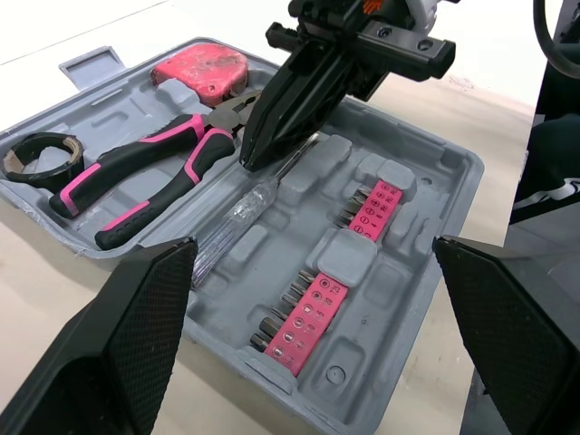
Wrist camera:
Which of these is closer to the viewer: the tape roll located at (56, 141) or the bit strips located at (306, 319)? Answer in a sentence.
Of the tape roll located at (56, 141) and the bit strips located at (306, 319), the lower depth value goes to the bit strips.

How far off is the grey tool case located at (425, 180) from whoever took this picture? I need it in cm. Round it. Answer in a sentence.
The grey tool case located at (425, 180) is at a depth of 23 cm.

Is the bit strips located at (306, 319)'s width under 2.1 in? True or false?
true

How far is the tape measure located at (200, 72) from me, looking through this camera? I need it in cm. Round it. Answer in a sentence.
From where the picture was taken, the tape measure located at (200, 72) is about 27 cm away.

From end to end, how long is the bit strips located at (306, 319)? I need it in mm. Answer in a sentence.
The true length of the bit strips located at (306, 319), not its pixel size, is 46 mm.

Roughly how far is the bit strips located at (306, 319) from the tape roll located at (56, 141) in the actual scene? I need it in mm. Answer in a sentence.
The actual distance between the bit strips located at (306, 319) and the tape roll located at (56, 141) is close to 184 mm.

